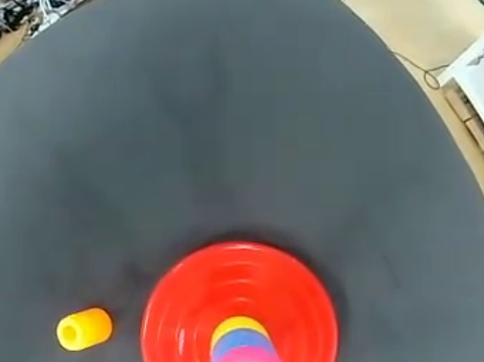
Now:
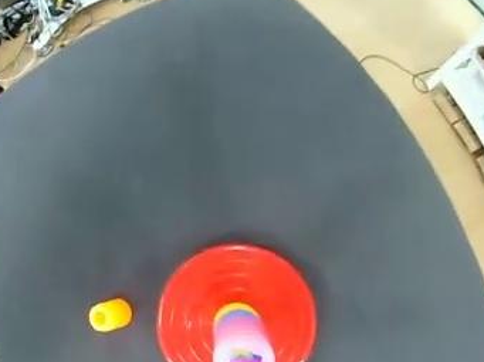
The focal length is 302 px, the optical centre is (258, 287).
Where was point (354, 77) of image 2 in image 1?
[372, 55]
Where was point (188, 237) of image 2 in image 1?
[178, 232]
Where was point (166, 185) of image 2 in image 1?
[154, 170]
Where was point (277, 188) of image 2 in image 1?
[288, 173]
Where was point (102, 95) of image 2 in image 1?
[88, 73]
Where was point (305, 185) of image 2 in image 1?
[322, 170]
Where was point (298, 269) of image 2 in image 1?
[313, 271]
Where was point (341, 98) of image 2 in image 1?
[360, 76]
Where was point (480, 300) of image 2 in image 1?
out of view
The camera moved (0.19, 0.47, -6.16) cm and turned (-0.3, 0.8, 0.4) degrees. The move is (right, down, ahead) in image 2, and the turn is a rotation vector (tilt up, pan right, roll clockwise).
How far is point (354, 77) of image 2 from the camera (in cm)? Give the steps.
Same point in image 1: (372, 55)
Lens distortion: too large to triangulate
Estimated depth ≈ 33.4 cm
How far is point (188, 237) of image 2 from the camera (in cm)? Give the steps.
Same point in image 1: (178, 232)
Lens distortion: small
With the camera's turn undone = (178, 232) rotated by (0.3, -0.8, -0.4) degrees = (173, 231)
Parallax in x = 173 − 188 = -15 px
Pixels from centre = 173 − 258 = -85 px
Depth = (focal length × move right − pixels from centre × move ahead) / parallax = (302 × 0.19 − (-85) × (-6.16)) / (-15) = (57.38 − 523.6) / (-15) = -466.22 / (-15) = 31.1 cm
